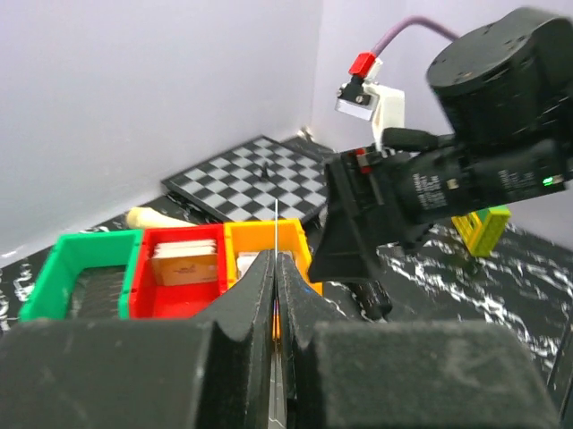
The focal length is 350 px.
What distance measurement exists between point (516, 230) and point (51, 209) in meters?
0.87

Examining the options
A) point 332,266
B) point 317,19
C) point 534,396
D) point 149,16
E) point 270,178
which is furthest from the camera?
point 317,19

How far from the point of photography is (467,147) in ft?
0.78

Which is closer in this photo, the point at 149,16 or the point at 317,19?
the point at 149,16

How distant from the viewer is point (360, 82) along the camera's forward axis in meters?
0.28

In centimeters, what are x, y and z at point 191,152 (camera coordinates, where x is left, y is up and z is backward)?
(19.8, 14.5, -78.3)

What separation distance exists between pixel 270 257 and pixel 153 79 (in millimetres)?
617

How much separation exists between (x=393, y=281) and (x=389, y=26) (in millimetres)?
549

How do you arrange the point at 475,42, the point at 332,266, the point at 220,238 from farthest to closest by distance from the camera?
the point at 220,238 > the point at 332,266 > the point at 475,42

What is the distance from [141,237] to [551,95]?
1.623 feet

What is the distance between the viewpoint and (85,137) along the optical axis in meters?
0.60

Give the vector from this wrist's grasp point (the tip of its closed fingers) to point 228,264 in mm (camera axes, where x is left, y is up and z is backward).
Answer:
(68, -46, -330)

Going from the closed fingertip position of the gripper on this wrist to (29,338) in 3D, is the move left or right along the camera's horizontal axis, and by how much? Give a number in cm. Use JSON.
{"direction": "left", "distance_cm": 2.2}

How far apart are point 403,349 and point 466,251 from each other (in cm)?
68.7

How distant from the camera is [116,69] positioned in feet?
1.92

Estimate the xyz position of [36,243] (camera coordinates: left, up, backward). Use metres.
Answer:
(0.428, -0.046, -0.608)

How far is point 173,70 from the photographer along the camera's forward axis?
66.0 cm

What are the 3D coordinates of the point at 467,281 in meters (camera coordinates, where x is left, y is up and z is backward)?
(-0.311, -0.107, -0.576)

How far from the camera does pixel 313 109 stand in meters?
1.00

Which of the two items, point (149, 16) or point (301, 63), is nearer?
point (149, 16)

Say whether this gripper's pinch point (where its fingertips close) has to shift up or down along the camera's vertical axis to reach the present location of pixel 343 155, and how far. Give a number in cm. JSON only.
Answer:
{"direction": "up", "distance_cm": 6.4}

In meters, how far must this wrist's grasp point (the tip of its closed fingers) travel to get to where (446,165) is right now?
0.17

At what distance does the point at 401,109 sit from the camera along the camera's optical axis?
28.9cm

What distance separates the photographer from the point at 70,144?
1.915 ft

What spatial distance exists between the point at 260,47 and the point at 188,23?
195mm

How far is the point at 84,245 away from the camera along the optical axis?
20.46 inches

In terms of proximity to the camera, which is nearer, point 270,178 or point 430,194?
point 430,194
